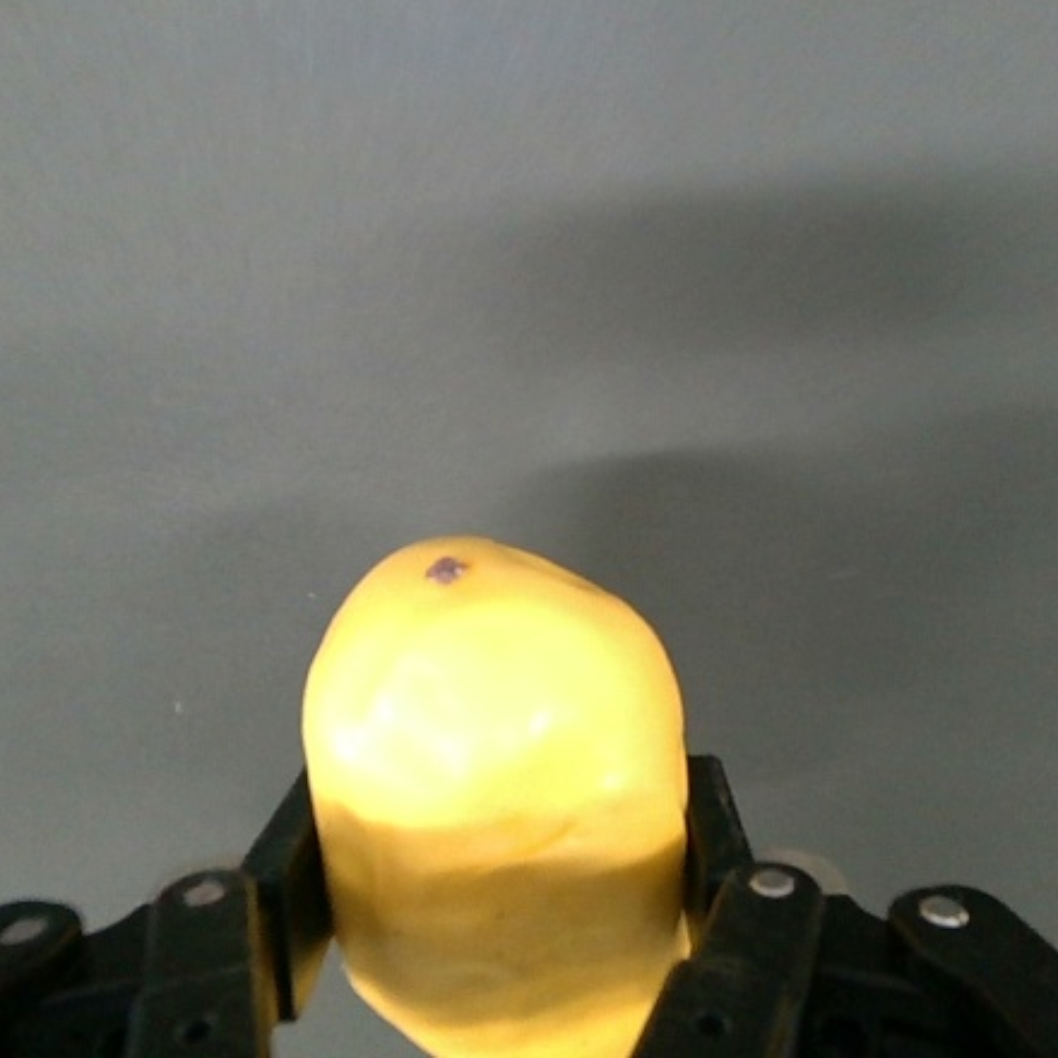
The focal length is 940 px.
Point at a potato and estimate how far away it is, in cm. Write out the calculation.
Position in the image: (496, 720)
Edges: (313, 797), (684, 797)
Size in pixels = 684 - 313 = 371 px
Physical size ≈ 5.2 cm
Depth = focal length * physical size / size in pixels = 940 * 5.2 / 371 = 13.2 cm
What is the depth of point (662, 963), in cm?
13.4
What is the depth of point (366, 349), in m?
0.20
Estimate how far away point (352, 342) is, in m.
0.20
